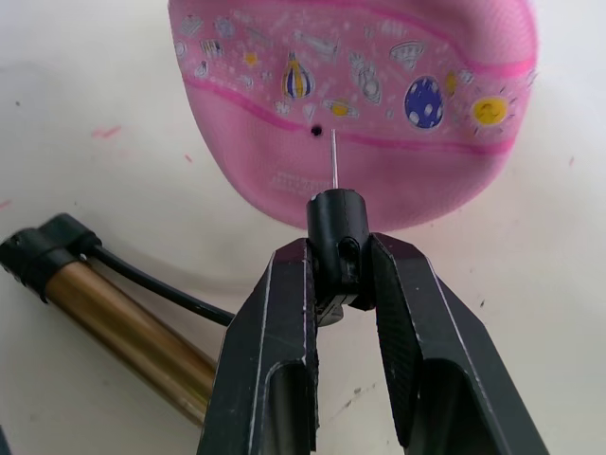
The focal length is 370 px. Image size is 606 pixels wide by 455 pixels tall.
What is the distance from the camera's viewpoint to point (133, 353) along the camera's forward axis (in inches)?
7.23

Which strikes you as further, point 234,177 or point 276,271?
point 234,177

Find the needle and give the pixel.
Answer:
(334,161)

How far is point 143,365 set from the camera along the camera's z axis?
0.593 ft

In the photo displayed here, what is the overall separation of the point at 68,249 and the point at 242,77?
0.144m

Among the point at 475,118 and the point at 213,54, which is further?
the point at 213,54

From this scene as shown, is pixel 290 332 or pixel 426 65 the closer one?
pixel 290 332

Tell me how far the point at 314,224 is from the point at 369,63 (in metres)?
0.110

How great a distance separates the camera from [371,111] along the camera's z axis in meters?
0.179

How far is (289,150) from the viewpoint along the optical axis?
189mm

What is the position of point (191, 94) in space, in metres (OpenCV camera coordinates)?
(-0.057, -0.068, 0.191)

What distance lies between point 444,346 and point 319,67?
162 millimetres

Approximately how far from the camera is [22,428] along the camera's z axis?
197 millimetres

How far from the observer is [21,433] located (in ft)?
0.642

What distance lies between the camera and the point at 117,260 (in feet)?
0.735

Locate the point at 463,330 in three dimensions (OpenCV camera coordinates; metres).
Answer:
(0.028, 0.018, 0.064)

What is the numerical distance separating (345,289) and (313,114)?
0.405ft

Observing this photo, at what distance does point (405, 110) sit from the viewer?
168mm
